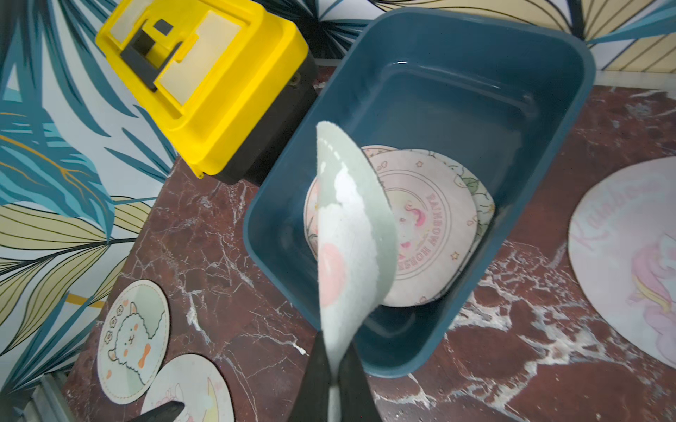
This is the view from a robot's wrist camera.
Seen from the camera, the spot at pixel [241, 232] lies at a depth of 15 in.
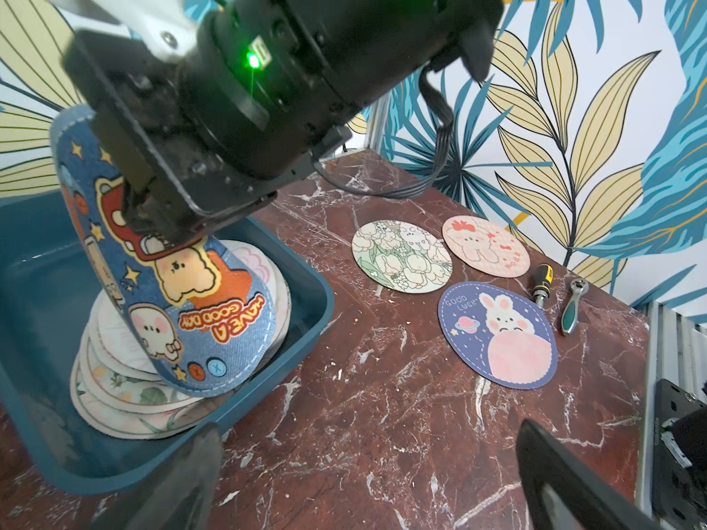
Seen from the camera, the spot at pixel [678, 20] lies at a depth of 16 in.
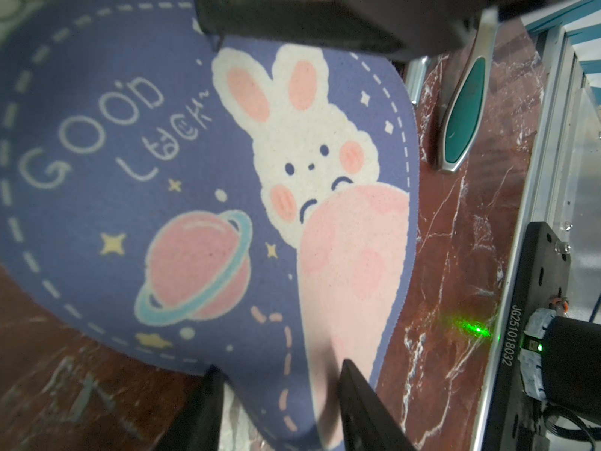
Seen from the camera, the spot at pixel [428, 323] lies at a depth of 7 in.
